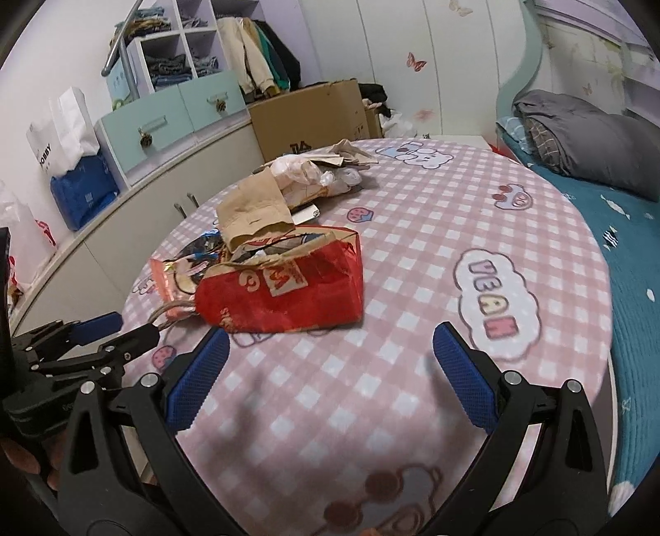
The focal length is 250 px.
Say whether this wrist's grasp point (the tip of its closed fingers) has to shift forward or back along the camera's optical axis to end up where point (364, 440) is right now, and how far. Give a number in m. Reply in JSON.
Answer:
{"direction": "back", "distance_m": 0.028}

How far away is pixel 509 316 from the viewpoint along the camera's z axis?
0.13 m

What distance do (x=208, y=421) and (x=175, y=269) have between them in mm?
129

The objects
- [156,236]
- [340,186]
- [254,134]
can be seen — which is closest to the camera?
[340,186]

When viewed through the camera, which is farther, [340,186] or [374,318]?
[340,186]

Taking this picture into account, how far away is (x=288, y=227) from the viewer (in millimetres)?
190

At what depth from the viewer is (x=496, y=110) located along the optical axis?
1.15 metres

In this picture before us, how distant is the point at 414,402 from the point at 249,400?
9.6 cm

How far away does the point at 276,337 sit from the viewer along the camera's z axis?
16.6 centimetres

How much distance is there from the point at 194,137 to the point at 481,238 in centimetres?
110.2

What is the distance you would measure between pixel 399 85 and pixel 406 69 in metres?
0.12

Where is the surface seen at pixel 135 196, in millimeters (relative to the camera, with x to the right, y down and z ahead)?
(-617, -180, 614)

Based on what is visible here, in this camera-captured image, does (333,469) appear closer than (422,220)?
Yes

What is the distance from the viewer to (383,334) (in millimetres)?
149

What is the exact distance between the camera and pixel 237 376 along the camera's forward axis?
0.14m

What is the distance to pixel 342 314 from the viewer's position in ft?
0.51

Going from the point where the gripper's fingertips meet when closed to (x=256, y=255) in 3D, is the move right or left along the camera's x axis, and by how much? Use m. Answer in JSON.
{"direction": "left", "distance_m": 0.051}

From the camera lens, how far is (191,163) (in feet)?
2.64

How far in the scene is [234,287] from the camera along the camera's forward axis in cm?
16.9

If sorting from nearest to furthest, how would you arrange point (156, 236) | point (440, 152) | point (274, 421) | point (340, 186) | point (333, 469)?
point (333, 469) < point (274, 421) < point (340, 186) < point (440, 152) < point (156, 236)

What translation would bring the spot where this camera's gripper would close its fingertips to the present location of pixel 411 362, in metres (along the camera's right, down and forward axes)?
(0.044, 0.025, 0.000)

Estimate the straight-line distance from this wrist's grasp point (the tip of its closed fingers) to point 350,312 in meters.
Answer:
0.03

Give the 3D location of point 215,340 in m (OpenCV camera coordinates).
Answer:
(-0.050, 0.038, 0.098)

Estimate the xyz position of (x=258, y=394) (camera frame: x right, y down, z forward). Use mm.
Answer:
(-45, 86, 133)

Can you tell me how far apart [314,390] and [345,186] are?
22.0cm

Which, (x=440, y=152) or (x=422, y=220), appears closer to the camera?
(x=422, y=220)

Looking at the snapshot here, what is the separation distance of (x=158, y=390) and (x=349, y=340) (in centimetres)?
11.4
